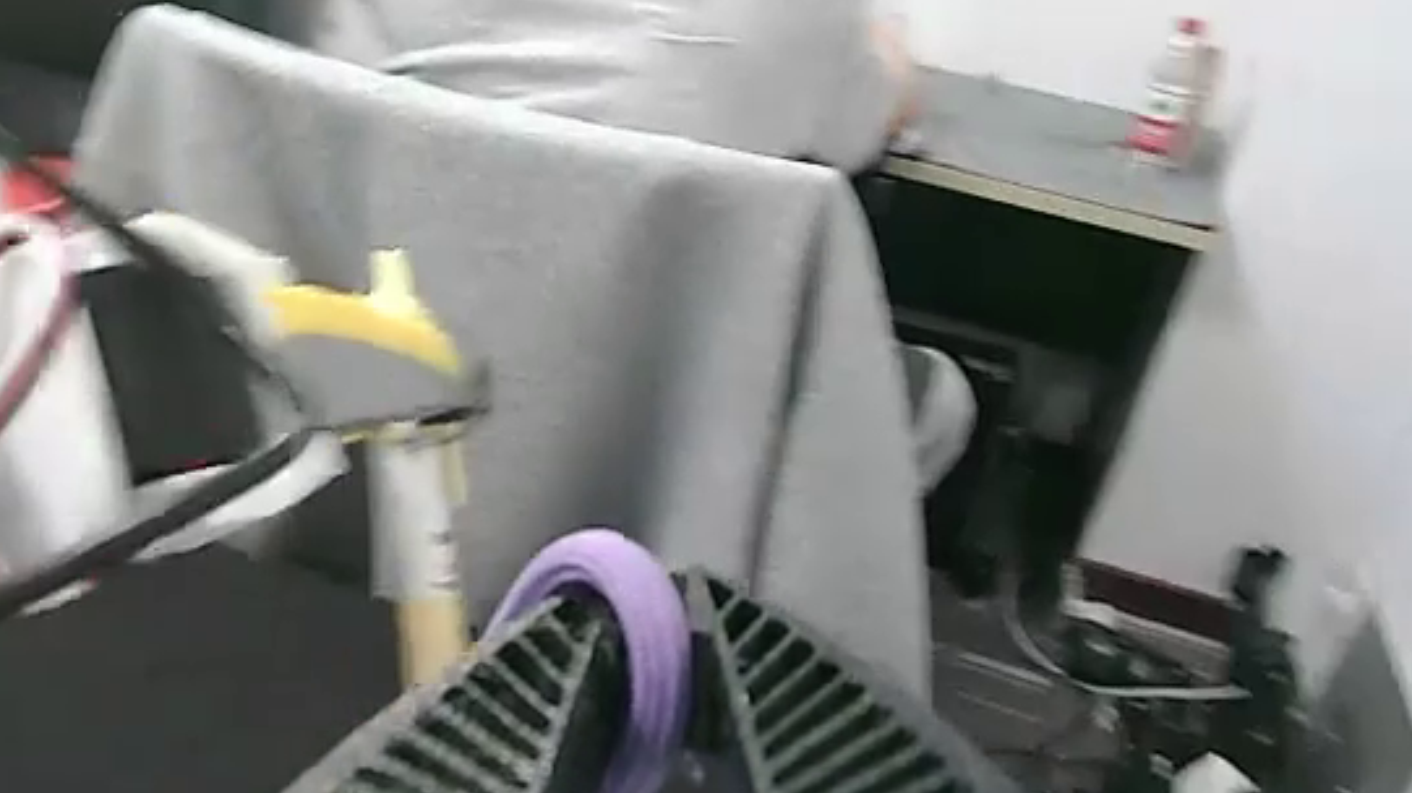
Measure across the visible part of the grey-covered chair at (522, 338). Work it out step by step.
True span ~ 29.0 cm
Edge pixels: (464, 575), (575, 124)
Span in the image = sqrt((575 - 464)**2 + (575 - 124)**2) = 464 px
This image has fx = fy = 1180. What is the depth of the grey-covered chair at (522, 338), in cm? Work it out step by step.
Distance = focal length * true span / span in the image = 1180 * 29.0 / 464 = 73.8 cm
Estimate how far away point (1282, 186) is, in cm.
159.5
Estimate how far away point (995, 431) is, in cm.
186.0
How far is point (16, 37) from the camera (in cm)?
171.3
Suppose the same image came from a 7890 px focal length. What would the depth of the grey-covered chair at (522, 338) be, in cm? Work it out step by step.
Distance = focal length * true span / span in the image = 7890 * 29.0 / 464 = 493.1 cm
